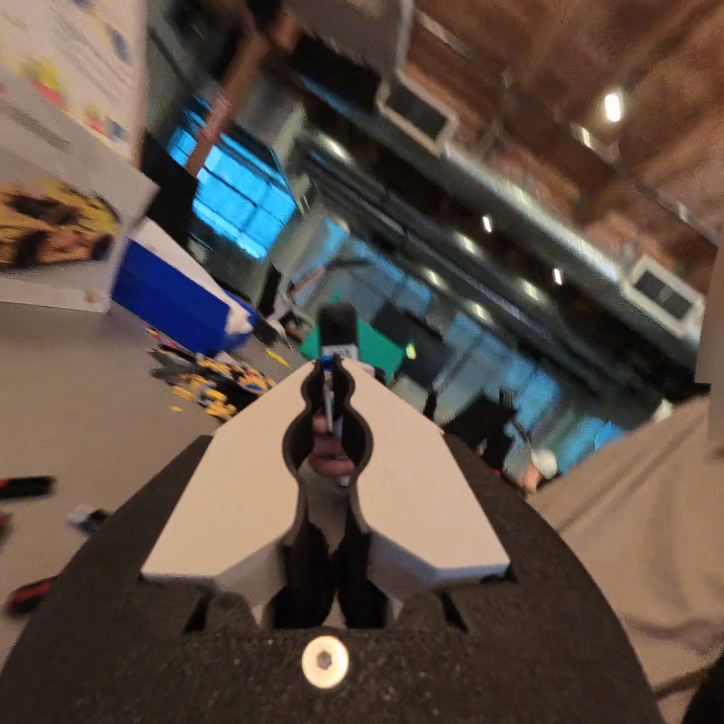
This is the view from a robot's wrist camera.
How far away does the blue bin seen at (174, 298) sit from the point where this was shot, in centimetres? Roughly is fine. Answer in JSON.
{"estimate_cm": 61}
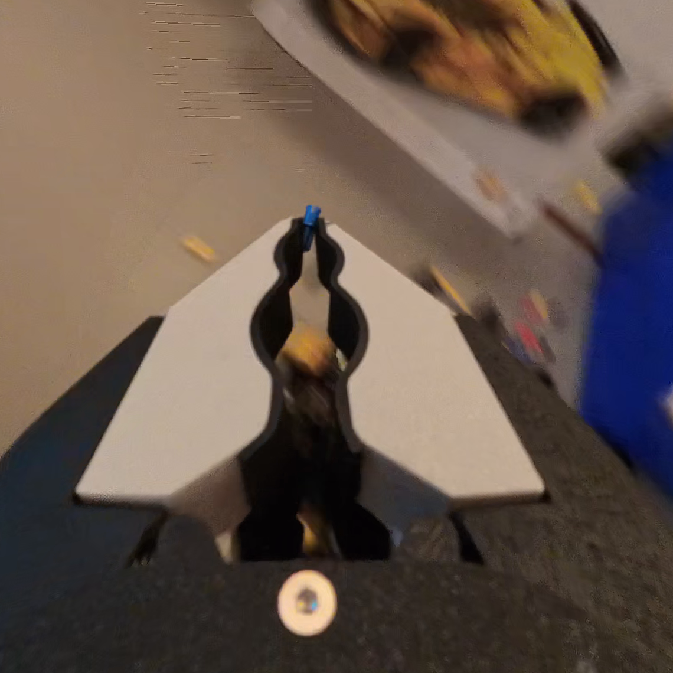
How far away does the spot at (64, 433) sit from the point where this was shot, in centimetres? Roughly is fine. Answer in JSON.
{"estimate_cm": 7}
